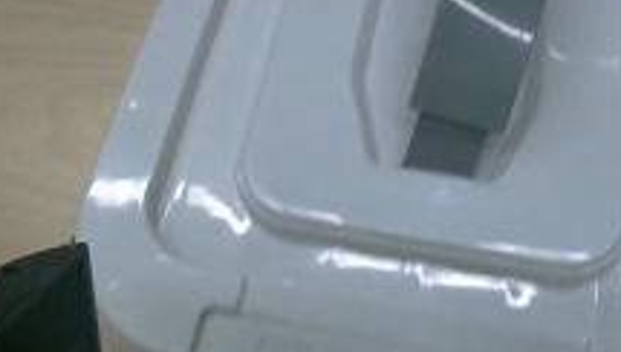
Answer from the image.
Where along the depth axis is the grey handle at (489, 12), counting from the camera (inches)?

5.8 in

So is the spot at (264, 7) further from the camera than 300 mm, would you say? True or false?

false

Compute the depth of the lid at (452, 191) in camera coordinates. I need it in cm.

15.4 cm

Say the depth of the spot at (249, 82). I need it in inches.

7.0 in

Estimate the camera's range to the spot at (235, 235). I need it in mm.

155 mm

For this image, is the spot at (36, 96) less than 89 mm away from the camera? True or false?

false

